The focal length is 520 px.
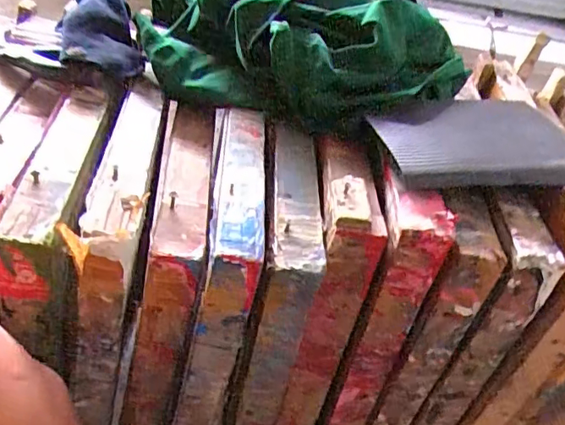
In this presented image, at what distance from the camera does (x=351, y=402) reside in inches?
18.45

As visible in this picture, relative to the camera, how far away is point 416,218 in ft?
1.203

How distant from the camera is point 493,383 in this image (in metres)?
0.422

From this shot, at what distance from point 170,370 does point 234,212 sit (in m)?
0.149

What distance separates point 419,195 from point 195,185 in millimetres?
177

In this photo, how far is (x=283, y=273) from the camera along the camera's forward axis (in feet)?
1.160

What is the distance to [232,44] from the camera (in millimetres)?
542

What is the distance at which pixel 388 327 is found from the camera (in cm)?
41.2

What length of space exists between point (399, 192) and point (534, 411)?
0.234 meters

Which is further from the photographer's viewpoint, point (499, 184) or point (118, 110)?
point (118, 110)

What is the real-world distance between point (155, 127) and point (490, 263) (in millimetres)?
307

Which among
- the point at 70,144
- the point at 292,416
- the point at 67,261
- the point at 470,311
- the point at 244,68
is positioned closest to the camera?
the point at 67,261

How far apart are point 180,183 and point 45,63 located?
18.4 cm

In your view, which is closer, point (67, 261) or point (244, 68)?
point (67, 261)

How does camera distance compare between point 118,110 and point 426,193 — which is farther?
point 118,110

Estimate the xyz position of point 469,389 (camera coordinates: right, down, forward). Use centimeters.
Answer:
(16.1, 15.3, 43.2)

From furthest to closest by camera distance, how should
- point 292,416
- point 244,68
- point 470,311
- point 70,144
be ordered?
point 244,68, point 292,416, point 70,144, point 470,311

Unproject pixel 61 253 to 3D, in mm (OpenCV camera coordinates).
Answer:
(-139, 26, 345)

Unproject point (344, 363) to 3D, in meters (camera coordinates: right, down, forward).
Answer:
(0.054, 0.130, 0.442)

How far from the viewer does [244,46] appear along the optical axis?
0.524 meters

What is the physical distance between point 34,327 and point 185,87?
0.251 meters

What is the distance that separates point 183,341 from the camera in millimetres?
403

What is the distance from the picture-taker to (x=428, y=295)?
38.7 centimetres
